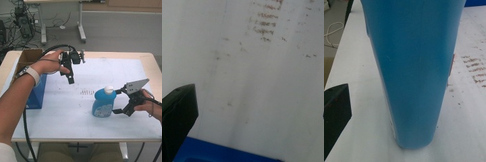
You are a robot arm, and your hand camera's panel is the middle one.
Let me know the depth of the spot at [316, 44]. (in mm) Roughly 213 millimeters.
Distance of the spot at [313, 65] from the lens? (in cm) Roughly 21.9 centimeters.
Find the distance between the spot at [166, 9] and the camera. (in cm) Roughly 22.2 centimeters.
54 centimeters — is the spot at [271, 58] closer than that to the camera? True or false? True.
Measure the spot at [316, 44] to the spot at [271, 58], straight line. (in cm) Roughly 6.8 centimeters.
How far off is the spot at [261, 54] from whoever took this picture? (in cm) Roughly 22.2 centimeters.
